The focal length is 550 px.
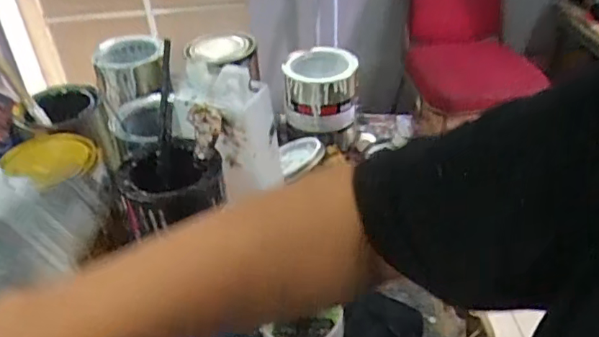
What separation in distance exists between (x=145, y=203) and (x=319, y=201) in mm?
258

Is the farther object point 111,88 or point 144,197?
point 111,88

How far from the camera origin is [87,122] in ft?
2.22

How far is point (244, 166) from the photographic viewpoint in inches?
24.02

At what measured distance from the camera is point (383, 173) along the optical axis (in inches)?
14.99

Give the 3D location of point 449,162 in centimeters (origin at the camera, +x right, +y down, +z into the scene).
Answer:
(10.2, -0.4, 37.0)

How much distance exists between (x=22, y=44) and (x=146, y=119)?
5.704 feet

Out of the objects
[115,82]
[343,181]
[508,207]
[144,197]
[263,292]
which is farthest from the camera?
[115,82]

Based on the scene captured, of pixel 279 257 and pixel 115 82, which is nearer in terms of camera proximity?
pixel 279 257

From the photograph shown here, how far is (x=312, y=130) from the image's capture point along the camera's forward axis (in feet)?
2.66

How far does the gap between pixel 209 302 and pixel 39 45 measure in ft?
7.11

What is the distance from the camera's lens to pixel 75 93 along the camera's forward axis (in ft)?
2.38

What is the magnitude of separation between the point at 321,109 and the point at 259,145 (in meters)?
0.19

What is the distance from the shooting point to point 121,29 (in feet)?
6.54

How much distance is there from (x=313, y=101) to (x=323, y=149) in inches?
3.62

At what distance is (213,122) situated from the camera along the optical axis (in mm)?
564

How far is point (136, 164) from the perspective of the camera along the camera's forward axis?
58.0 centimetres

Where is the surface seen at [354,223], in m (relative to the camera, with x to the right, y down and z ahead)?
(0.035, 0.035, 0.347)

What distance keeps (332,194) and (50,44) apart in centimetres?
212.7

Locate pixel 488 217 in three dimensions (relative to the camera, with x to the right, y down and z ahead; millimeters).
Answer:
(142, 37, 410)

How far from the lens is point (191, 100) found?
0.58 m

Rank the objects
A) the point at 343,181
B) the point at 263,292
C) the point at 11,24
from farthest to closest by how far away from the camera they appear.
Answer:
the point at 11,24, the point at 343,181, the point at 263,292
